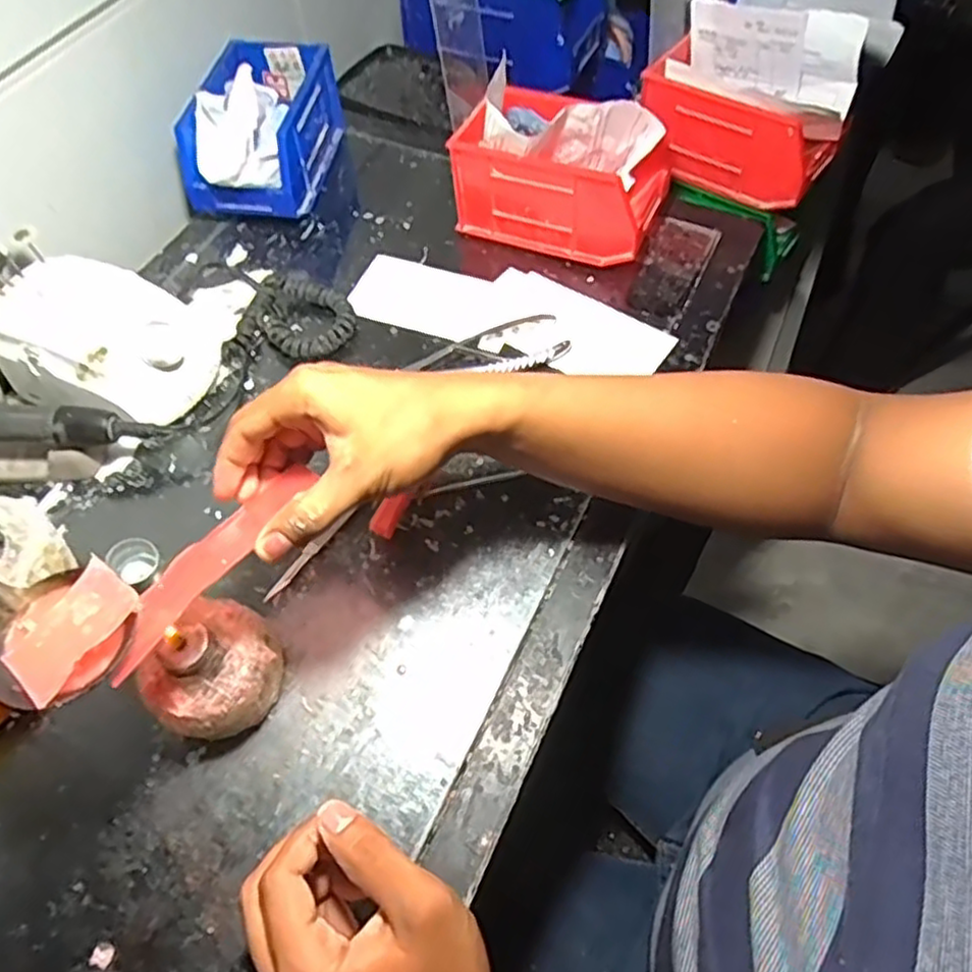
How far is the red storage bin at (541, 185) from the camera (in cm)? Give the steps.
Edge pixels: (445, 146), (662, 202)
Physical size ≈ 19.6 cm
Apparent size = √((662 − 445)² + (202 − 146)²) = 224 px
Focal length ≈ 710 px
Distance = focal length × physical size / apparent size = 710 × 19.6 / 224 = 62.1 cm
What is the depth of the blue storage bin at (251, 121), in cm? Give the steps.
Edge pixels: (261, 41), (262, 217)
Physical size ≈ 16.6 cm
Apparent size = √((262 − 261)² + (217 − 41)²) = 176 px
Distance = focal length × physical size / apparent size = 710 × 16.6 / 176 = 67.0 cm
